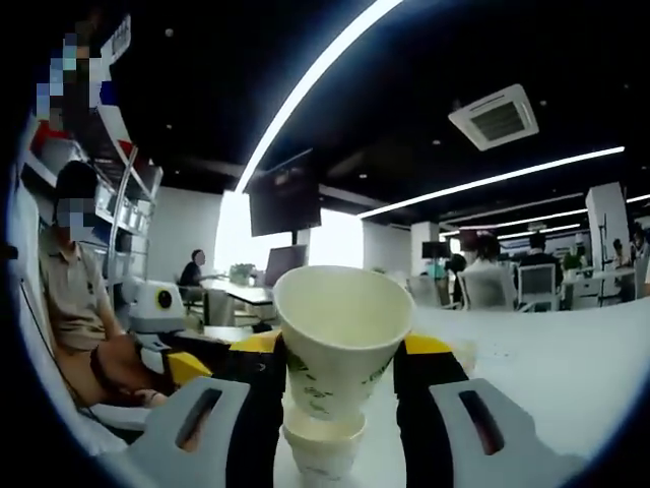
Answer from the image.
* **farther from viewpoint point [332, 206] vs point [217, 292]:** Point [332, 206]
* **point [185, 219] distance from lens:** 13.5 ft
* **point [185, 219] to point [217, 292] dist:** 9.0 ft
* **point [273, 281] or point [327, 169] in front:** Point [273, 281]
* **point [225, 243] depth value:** 15.4 ft
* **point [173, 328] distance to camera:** 0.6 ft
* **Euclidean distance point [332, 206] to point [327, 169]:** 6.2 ft
